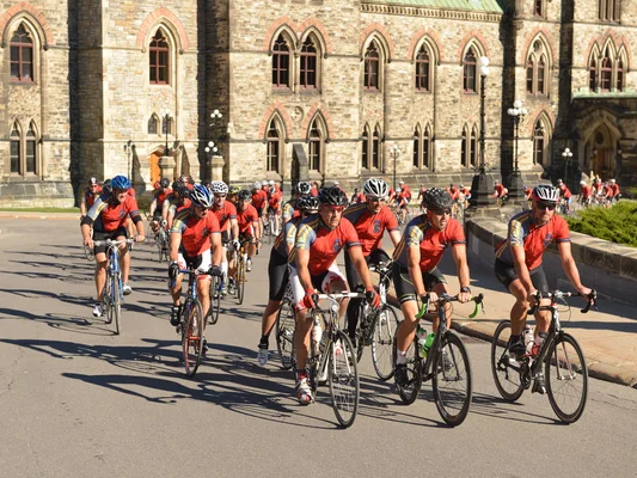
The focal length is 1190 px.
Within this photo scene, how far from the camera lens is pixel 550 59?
200 feet

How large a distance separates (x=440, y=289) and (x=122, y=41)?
35.6 metres

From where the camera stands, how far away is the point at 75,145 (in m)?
45.6

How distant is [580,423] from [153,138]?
37.4 meters

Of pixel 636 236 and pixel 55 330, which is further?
pixel 636 236

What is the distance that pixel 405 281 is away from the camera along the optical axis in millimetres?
10791

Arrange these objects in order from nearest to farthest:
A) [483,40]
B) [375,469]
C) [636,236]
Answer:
[375,469], [636,236], [483,40]

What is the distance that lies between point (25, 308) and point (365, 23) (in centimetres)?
3742

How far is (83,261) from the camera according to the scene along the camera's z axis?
25.1 meters

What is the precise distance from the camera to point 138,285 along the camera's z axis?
67.8 feet

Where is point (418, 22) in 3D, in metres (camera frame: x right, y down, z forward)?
(4.63, -10.00, 54.82)

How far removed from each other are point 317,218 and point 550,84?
2065 inches

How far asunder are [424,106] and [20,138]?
2000 cm

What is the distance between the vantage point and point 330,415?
1027 centimetres

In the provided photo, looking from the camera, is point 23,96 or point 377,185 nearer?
point 377,185

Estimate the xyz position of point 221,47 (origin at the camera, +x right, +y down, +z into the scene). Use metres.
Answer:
(-3.80, -7.54, 46.71)

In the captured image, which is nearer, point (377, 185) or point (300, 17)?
point (377, 185)

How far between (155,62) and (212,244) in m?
34.3

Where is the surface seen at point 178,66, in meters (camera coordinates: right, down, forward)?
(-5.47, -6.75, 46.49)

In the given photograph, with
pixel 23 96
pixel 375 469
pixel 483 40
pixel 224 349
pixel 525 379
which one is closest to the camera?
pixel 375 469

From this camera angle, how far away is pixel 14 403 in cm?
1059

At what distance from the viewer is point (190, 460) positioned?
8724mm

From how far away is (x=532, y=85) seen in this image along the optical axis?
60.5 meters
